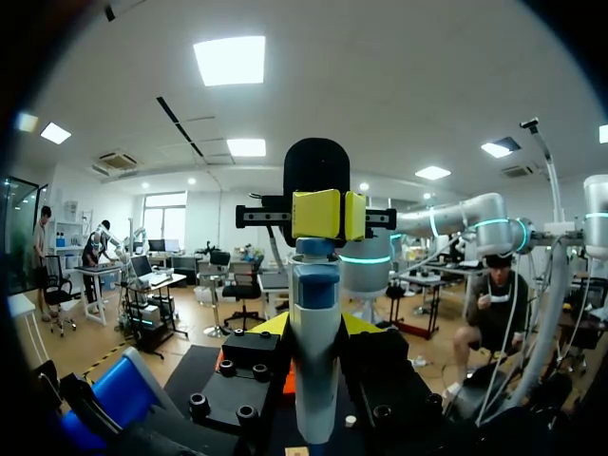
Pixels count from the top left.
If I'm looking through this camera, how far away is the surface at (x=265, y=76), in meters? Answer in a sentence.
The distance from the camera to the surface at (x=265, y=76) is 1.393 meters.
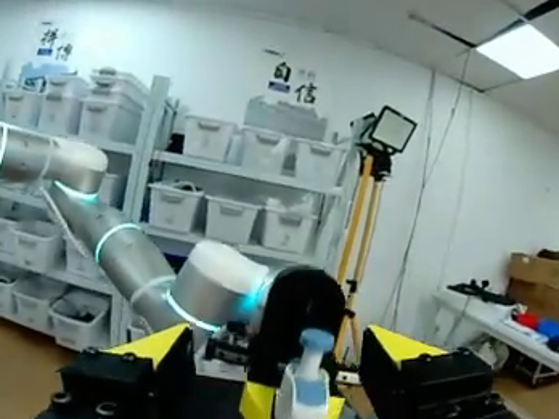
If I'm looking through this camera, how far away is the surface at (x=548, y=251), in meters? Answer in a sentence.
The distance from the camera to the surface at (x=548, y=251) is 2.826 meters.
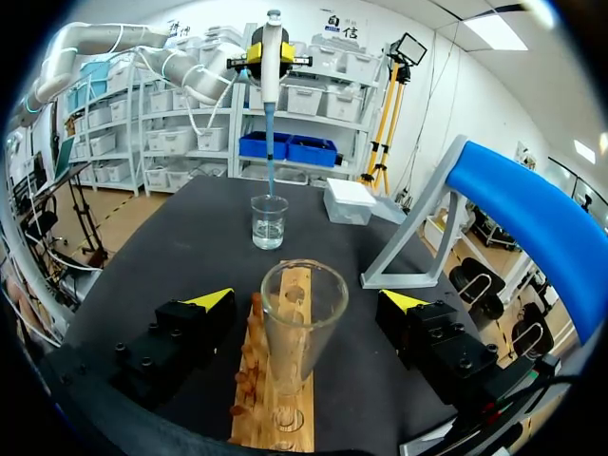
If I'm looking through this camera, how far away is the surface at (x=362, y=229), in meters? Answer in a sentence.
The distance from the camera to the surface at (x=362, y=229) is 0.471 meters.
